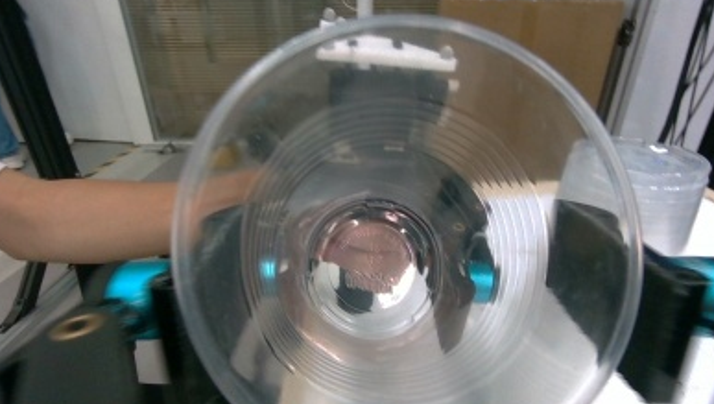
Identify the one closer to the camera: the surface at (x=628, y=104) or the surface at (x=694, y=248).
(a) the surface at (x=628, y=104)
(b) the surface at (x=694, y=248)
Answer:
b
Which sits further from the lens, the surface at (x=187, y=43) or the surface at (x=646, y=178)?
(a) the surface at (x=187, y=43)
(b) the surface at (x=646, y=178)
Answer:
a
Depth of the surface at (x=141, y=34) from the viewer?
(a) 113 cm
(b) 24 cm
(c) 52 cm
(d) 249 cm
Answer:
d
Determine whether the surface at (x=135, y=111) is positioned at a distance of less than 200 cm from the camera.
(a) Yes
(b) No
Answer:
b
What's the range from the camera to the surface at (x=146, y=98)?
(a) 2518 cm
(b) 268 cm
(c) 1193 cm
(d) 566 cm
Answer:
b
Please determine how far apart the surface at (x=141, y=34) and the surface at (x=628, y=104) are.
(a) 548 cm
(b) 779 cm
(c) 386 cm
(d) 271 cm
Answer:
d
